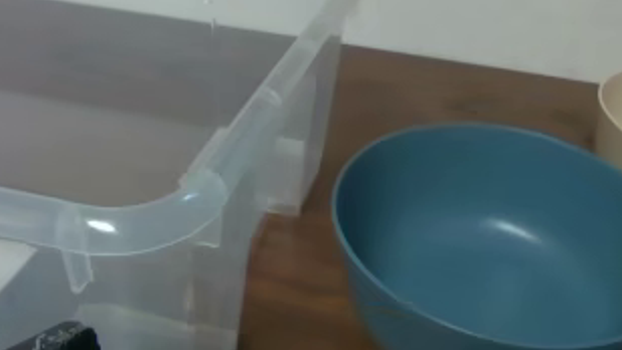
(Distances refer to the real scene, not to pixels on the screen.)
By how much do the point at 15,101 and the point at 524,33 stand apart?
41.1cm

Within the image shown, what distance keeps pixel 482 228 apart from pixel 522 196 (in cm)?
3.0

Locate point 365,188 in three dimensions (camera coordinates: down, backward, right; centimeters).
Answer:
(0.7, -34.0, 3.0)

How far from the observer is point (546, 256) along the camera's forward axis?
360 millimetres

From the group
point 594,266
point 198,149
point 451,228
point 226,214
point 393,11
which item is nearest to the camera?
point 226,214

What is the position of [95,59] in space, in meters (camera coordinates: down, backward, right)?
(-0.079, -0.465, -0.143)

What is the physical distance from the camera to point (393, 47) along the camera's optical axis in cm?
60.3

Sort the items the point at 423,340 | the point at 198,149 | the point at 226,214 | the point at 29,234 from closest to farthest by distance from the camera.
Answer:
the point at 29,234, the point at 226,214, the point at 423,340, the point at 198,149

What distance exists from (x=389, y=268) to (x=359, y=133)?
0.155 metres

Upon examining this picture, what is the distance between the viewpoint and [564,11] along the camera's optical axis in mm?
543

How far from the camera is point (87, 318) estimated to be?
0.713ft

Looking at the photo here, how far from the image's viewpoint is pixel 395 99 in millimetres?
530

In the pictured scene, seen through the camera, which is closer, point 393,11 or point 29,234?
point 29,234

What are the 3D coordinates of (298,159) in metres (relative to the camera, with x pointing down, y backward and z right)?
(-0.009, -0.382, -0.005)

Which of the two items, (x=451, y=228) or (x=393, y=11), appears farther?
(x=393, y=11)

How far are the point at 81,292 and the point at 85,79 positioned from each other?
0.980ft

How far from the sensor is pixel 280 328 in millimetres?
327

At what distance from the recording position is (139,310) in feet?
0.695

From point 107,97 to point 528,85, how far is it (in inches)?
13.62

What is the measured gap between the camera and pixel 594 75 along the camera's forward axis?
1.868 feet

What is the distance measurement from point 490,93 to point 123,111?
0.293 meters

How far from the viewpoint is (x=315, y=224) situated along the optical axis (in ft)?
1.294
